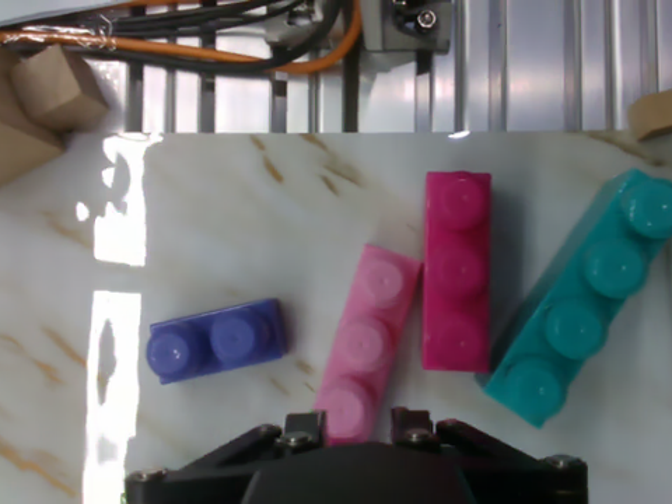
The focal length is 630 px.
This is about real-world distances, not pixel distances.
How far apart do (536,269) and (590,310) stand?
62mm

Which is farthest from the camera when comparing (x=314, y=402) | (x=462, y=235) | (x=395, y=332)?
(x=314, y=402)

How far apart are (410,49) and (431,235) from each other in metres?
0.111

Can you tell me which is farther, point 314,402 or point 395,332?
point 314,402

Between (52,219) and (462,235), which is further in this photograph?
(52,219)

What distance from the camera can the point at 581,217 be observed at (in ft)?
1.063

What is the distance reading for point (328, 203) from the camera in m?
0.340

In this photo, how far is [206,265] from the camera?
1.131 feet

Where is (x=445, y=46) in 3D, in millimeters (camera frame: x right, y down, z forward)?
(59, -110, 337)

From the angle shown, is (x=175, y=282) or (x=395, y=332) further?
(x=175, y=282)

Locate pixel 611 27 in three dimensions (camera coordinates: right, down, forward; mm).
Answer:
(147, -120, 333)

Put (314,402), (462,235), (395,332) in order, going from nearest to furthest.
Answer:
1. (462,235)
2. (395,332)
3. (314,402)

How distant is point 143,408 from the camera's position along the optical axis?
34.3 cm

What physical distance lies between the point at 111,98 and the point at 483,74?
0.205 meters

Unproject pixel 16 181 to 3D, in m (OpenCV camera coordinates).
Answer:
(-0.175, -0.039, 0.358)

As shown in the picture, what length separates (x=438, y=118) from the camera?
33.9 centimetres

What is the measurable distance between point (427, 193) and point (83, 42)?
21.0 centimetres

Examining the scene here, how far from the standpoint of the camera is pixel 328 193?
13.39 inches

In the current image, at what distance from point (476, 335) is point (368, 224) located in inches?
3.67

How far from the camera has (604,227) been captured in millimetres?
283

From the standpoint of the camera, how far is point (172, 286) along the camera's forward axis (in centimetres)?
34.6

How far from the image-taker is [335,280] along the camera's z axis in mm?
337

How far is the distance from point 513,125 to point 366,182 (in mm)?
85
